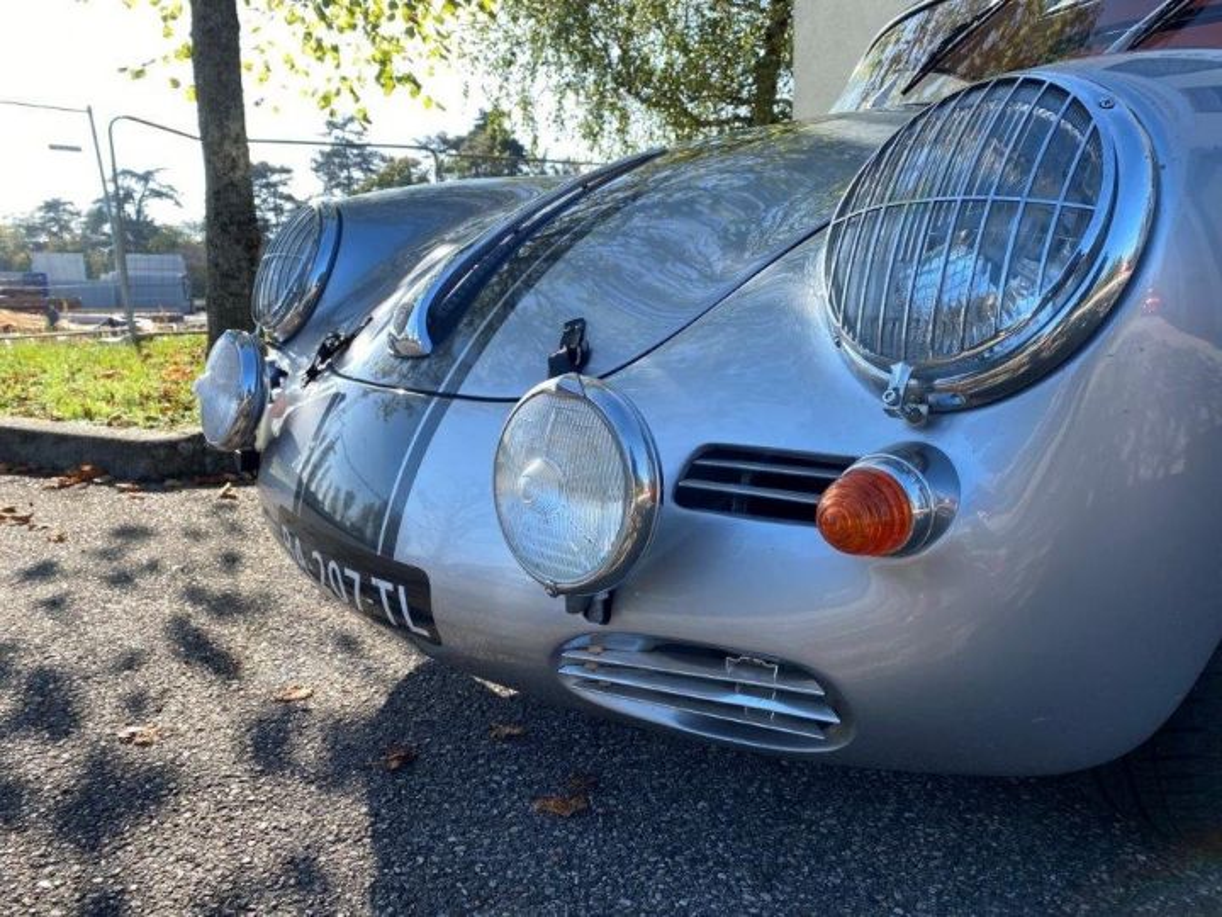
Would a ruler show the chrome fog lamp @ (x=576, y=484) as wider than 30 cm?
(a) Yes (b) No
(b) No
From the camera, how far is the black license plate @ (x=362, y=578)?
(a) 63.2 cm (b) 120.3 cm (c) 228.9 cm (d) 435.6 cm
(b) 120.3 cm
What's the depth of the chrome fog lamp @ (x=576, y=484) in this frame?
(a) 192.8 cm (b) 104.9 cm (c) 57.1 cm
(b) 104.9 cm
